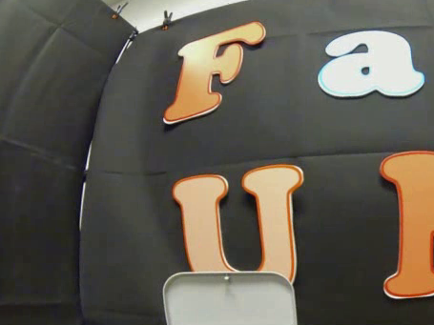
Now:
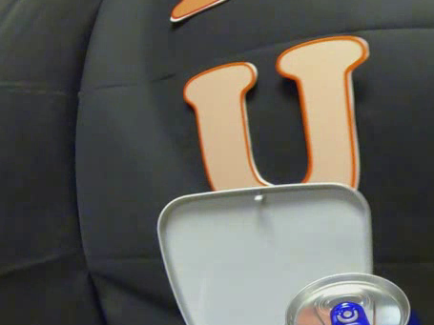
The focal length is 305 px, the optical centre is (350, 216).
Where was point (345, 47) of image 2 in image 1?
[288, 173]
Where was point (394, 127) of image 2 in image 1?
[321, 231]
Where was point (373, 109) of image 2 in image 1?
[307, 218]
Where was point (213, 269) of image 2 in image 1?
[195, 321]
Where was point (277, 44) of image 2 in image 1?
[243, 162]
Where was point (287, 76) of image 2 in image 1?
[249, 192]
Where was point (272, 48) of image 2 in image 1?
[239, 165]
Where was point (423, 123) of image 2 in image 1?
[341, 229]
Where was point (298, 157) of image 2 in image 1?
[254, 251]
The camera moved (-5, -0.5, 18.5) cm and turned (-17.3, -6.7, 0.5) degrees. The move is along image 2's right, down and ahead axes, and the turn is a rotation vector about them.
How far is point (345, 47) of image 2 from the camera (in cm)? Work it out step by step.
In image 1: (288, 173)
Lens distortion: too large to triangulate
Depth by eye ~ 37.4 cm
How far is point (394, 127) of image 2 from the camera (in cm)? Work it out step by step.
In image 1: (321, 231)
Lens distortion: too large to triangulate
Depth by eye ~ 40.7 cm
